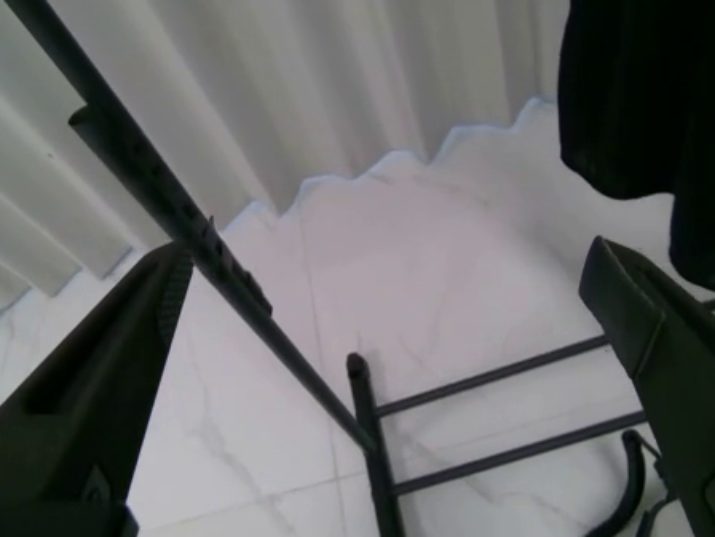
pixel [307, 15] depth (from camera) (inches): 42.4
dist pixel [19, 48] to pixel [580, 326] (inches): 46.5
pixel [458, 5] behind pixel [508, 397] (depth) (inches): 8.0
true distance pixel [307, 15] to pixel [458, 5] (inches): 12.7
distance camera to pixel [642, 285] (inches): 7.4
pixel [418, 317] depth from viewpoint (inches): 41.8
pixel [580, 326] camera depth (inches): 37.2
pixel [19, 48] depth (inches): 39.1
